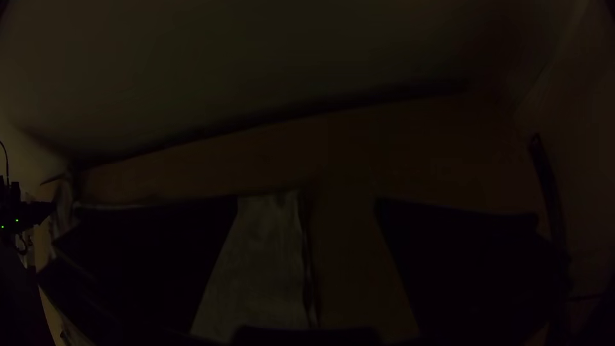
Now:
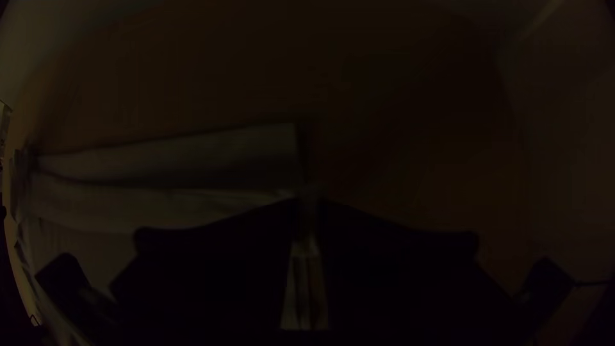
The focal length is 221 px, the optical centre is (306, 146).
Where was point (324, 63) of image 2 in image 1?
[314, 262]
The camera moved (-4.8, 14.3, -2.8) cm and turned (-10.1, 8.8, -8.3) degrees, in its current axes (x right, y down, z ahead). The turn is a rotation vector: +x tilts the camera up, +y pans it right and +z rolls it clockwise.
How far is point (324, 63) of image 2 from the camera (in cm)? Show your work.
In image 1: (314, 262)
Lens distortion: too large to triangulate
Depth by eye ≈ 20.2 cm
